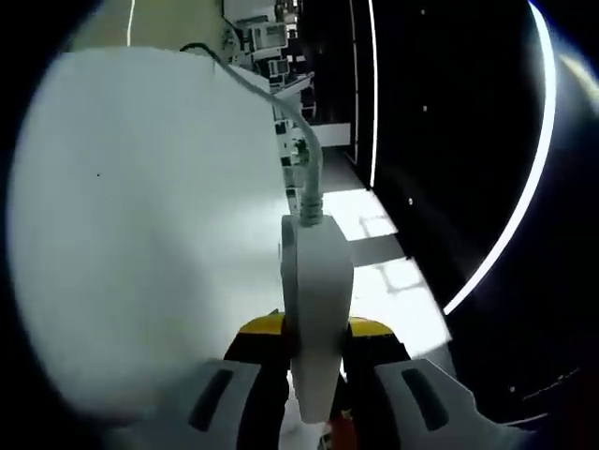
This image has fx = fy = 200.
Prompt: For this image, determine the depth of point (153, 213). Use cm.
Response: 7.5

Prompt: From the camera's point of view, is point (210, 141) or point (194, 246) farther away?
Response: point (210, 141)

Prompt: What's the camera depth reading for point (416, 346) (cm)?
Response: 210.1

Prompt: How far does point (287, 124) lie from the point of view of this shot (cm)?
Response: 273.6

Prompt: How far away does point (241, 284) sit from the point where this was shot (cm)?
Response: 19.6

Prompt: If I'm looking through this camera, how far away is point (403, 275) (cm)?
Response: 303.4

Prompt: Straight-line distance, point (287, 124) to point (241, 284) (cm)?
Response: 301.7

